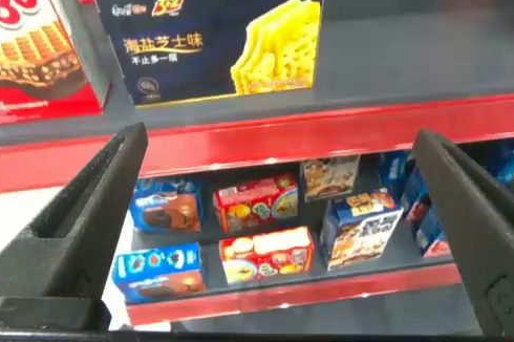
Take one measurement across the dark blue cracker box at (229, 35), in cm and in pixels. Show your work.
True size ≈ 15.1 cm
Endpoints: (108, 35), (318, 35)
Size in pixels = 318 - 108 = 210 px
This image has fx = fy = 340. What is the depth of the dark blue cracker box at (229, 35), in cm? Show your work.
Distance from the camera = focal length × true size / size in pixels = 340 × 15.1 / 210 = 24.4 cm
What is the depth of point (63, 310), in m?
0.064
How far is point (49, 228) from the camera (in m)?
0.082
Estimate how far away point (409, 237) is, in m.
0.607
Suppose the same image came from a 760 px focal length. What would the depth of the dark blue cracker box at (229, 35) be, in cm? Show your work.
Distance from the camera = focal length × true size / size in pixels = 760 × 15.1 / 210 = 54.6 cm
